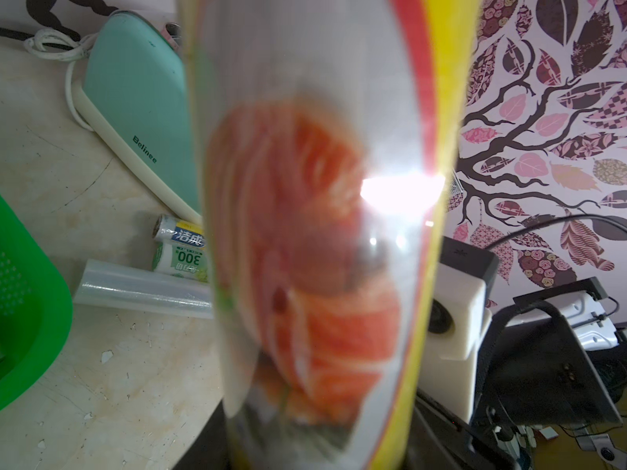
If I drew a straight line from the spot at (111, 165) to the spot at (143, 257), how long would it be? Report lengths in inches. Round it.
~6in

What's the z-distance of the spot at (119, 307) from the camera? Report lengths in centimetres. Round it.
~32cm

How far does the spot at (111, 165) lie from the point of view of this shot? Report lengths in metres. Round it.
~0.40m

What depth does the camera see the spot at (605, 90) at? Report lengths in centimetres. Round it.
~55cm

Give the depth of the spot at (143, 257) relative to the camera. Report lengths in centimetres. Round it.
~38cm

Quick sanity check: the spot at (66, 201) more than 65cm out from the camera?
no

